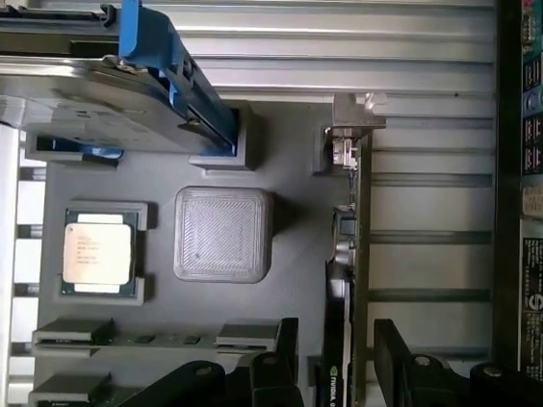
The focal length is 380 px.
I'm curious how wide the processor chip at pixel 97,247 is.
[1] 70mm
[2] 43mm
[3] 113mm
[2]

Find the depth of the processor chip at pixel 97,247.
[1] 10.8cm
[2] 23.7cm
[2]

